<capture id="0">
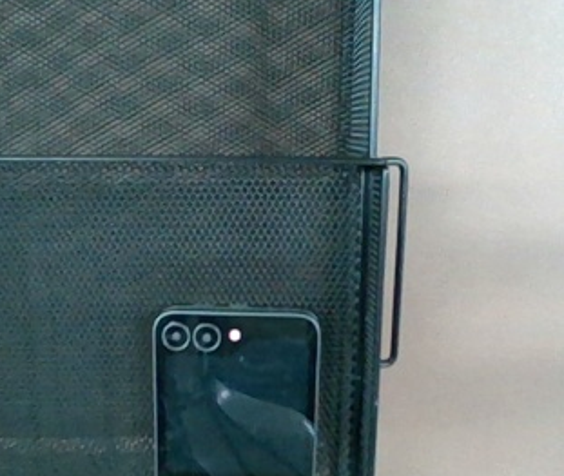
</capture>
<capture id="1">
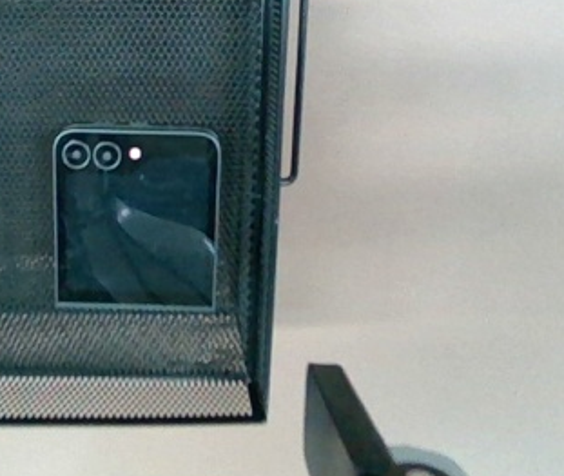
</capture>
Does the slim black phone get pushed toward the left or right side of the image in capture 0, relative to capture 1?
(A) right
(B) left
(A) right
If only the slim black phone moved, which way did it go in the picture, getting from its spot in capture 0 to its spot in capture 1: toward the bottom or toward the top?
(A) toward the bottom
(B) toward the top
(B) toward the top
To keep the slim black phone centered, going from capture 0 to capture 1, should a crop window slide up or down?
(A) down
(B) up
(B) up
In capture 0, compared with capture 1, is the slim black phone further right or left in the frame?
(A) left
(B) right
(B) right
